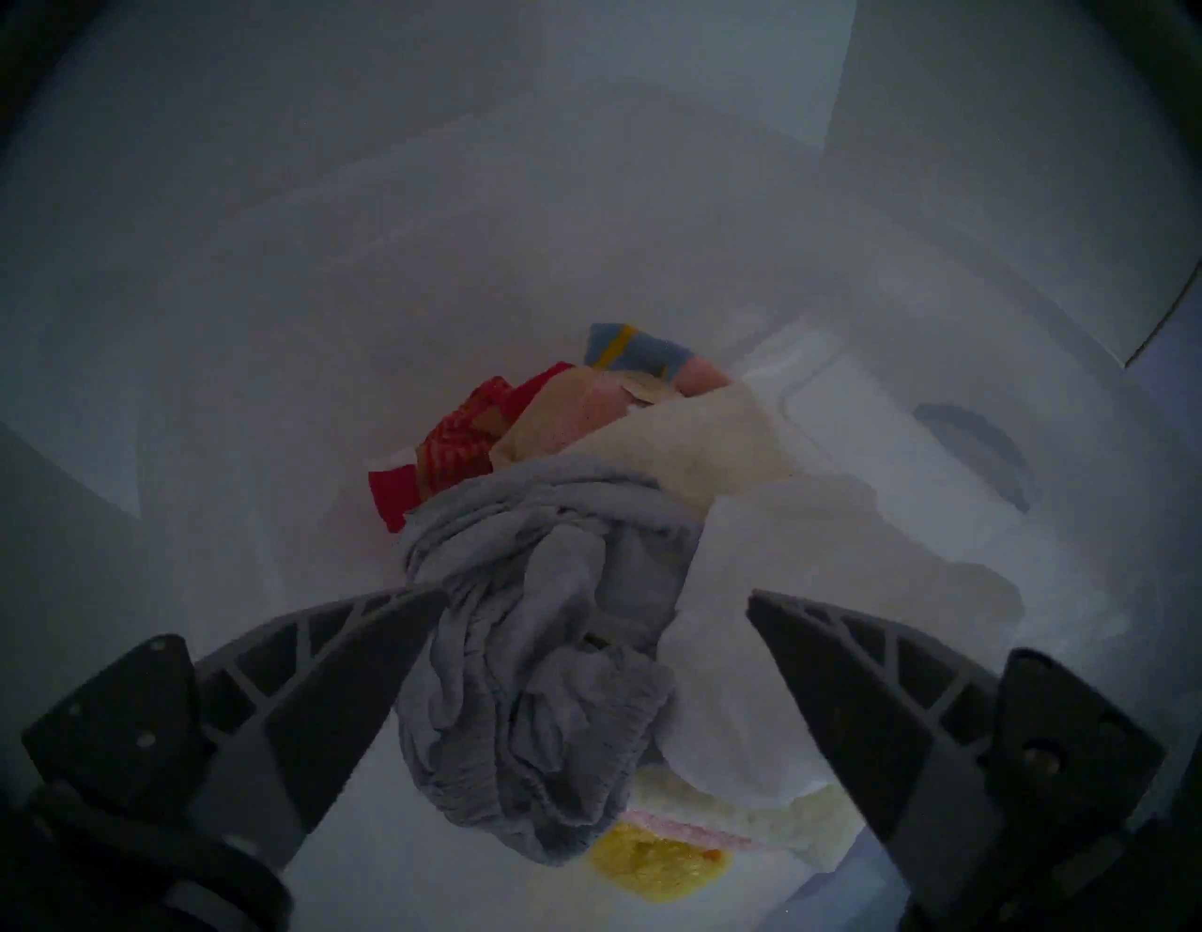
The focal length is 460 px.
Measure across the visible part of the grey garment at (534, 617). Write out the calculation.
Actual span ≈ 16.3 cm
Edges: (496, 835), (563, 455)
Apparent span = √((563 - 496)² + (835 - 455)²) = 386 px
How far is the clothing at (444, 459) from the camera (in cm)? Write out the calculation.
Actual span ≈ 17.7 cm
Edges: (378, 512), (567, 363)
Apparent span = √((567 - 378)² + (512 - 363)²) = 241 px
Distance = focal length · actual span / apparent span = 460 · 17.7 / 241 = 33.8 cm
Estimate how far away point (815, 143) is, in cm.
60.7
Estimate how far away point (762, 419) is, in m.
0.295
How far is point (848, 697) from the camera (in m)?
0.072
